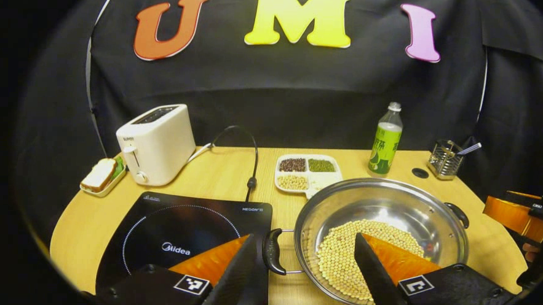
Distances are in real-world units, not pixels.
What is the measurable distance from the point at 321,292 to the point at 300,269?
4.9cm

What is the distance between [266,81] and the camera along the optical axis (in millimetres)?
597

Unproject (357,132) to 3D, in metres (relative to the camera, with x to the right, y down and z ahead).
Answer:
(0.305, -0.084, 0.650)

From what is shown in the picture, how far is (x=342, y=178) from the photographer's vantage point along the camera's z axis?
40.6cm

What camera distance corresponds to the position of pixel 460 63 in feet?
1.371

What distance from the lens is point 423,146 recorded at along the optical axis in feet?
1.978

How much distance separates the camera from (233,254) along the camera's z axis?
0.112 m

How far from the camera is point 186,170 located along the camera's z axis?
1.573 feet

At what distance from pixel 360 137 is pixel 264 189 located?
44.4 cm

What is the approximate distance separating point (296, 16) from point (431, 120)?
0.652 metres

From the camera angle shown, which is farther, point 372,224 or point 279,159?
point 279,159

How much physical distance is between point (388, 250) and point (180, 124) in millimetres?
514

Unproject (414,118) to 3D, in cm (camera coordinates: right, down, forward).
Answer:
(51.8, -14.7, 57.3)

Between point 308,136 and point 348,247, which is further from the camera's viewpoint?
point 308,136

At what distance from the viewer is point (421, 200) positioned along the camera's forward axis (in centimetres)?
24.9

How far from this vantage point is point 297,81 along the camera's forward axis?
592 millimetres

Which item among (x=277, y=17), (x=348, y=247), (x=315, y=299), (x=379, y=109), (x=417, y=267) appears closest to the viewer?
(x=417, y=267)

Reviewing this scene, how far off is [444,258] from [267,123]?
0.635 m

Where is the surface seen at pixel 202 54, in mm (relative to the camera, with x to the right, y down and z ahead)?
(-246, -362, 551)

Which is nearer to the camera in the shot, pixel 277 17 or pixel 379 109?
pixel 277 17

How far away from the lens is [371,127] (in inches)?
24.88

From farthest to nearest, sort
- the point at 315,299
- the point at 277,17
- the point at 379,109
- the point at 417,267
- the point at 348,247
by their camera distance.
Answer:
the point at 379,109
the point at 277,17
the point at 348,247
the point at 315,299
the point at 417,267

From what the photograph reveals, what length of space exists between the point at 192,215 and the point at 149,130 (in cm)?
21.8
